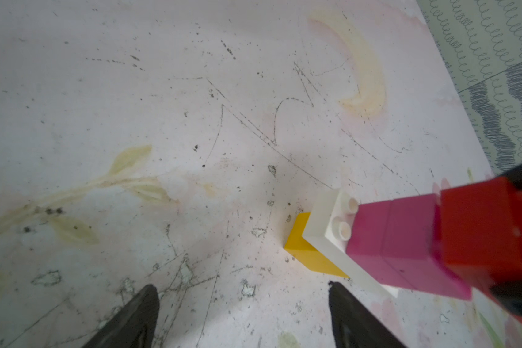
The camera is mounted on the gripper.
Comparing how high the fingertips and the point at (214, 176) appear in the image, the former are lower.
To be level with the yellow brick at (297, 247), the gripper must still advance 0.051m.
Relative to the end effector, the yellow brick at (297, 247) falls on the right.
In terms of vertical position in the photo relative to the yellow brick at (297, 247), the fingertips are further down.
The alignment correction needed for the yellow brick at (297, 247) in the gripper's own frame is 0.039m right and 0.021m down.
